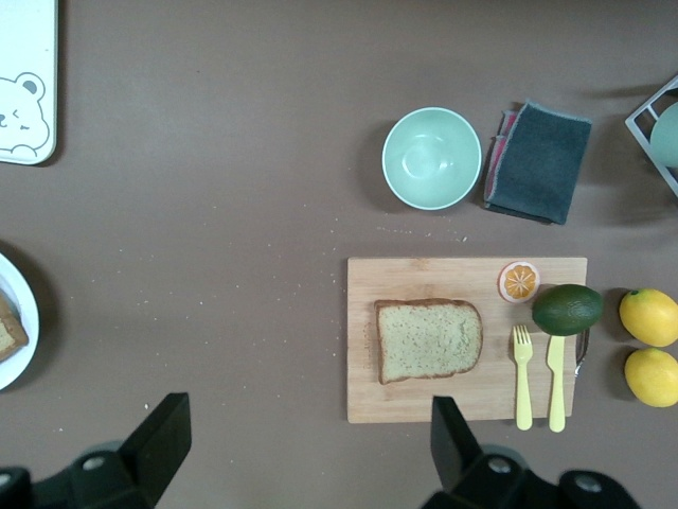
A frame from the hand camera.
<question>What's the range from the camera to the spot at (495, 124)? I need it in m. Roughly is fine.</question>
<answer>The camera is 0.54 m from the spot at (495, 124).</answer>
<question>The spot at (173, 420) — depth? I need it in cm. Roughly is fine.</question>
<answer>About 14 cm from the camera.</answer>
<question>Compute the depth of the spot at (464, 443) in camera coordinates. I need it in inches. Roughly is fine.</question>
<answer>That's 5 in.</answer>
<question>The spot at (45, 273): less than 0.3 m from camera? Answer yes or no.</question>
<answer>No</answer>
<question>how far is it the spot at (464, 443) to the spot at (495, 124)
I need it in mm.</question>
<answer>Estimated: 509 mm.</answer>
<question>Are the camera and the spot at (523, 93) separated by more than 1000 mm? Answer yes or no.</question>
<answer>No</answer>
